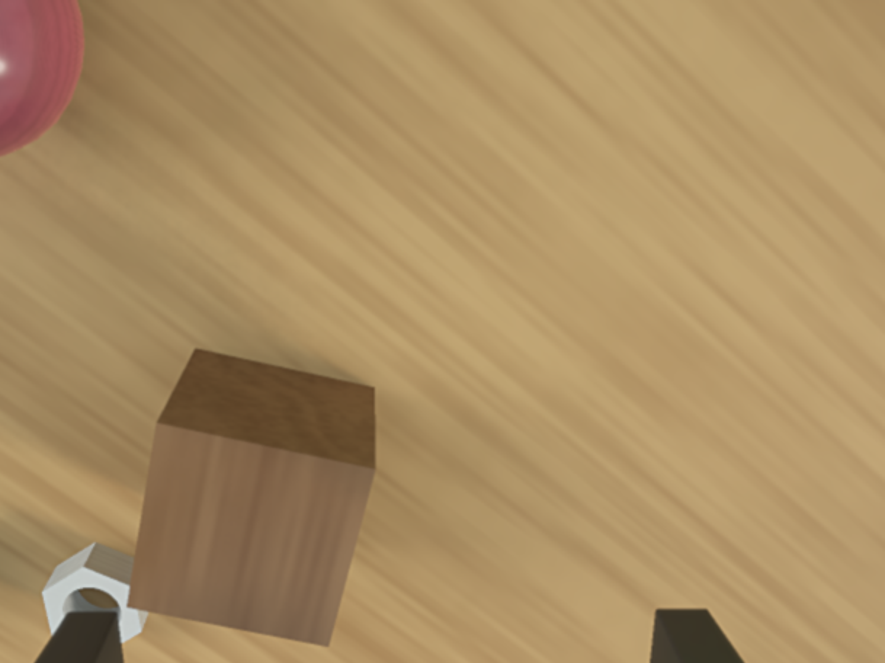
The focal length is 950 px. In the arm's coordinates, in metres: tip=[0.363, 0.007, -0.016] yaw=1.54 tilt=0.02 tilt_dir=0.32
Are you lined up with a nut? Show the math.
Nut: pixel (99, 573)
Where the gripper would land: (382, 499)
Offset right in the picture: about -0.059 m
Offset up in the picture: about -0.011 m
Picture right, in the arm's axes = (cos(yaw), sin(yaw)) = (cos(1.54), sin(1.54)) = (0.031, 1.000)
Picture up, in the arm's axes = (-sin(yaw), cos(yaw)) = (-1.000, 0.031)
Move = offset right * picture right + offset up * picture up = -0.059 * (0.031, 1.000) + (-0.011) * (-1.000, 0.031) = (0.009, -0.059) m
Target = tip + move = (0.363, 0.007) + (0.009, -0.059) = (0.372, -0.052) m
Distance to move = sqrt(0.009^2 + (-0.059)^2) = 0.060 m
Lined up (within 0.02 m)? 0.060 >= 0.02, so no
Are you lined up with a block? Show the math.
Block: pixel (255, 497)
Where the gripper would land: (382, 499)
Offset right in the picture: about -0.022 m
Offset up in the picture: about 0.020 m
Picture right, in the arm's axes = (cos(yaw), sin(yaw)) = (cos(1.54), sin(1.54)) = (0.031, 1.000)
Picture up, in the arm's axes = (-sin(yaw), cos(yaw)) = (-1.000, 0.031)
Move = offset right * picture right + offset up * picture up = -0.022 * (0.031, 1.000) + 0.020 * (-1.000, 0.031) = (-0.021, -0.021) m
Target = tip + move = (0.363, 0.007) + (-0.021, -0.021) = (0.342, -0.014) m
Distance to move = sqrt((-0.021)^2 + (-0.021)^2) = 0.030 m
Lined up (within 0.02 m)? 0.030 >= 0.02, so no
